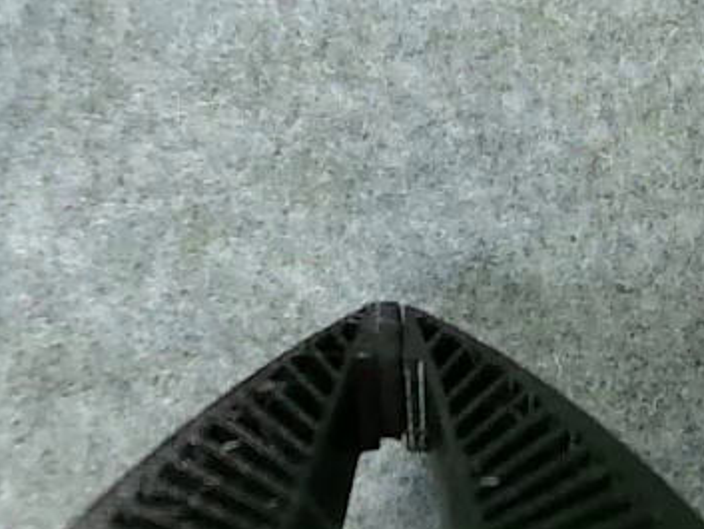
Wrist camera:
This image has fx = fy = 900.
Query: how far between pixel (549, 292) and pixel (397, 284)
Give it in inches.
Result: 0.9 inches
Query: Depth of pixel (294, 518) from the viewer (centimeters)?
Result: 9.0 centimeters
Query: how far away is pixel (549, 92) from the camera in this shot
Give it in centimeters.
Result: 14.1 centimeters
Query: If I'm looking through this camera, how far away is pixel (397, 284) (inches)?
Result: 5.6 inches
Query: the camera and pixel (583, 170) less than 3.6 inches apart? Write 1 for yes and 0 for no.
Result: 0
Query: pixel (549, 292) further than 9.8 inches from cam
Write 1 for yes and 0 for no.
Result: 0
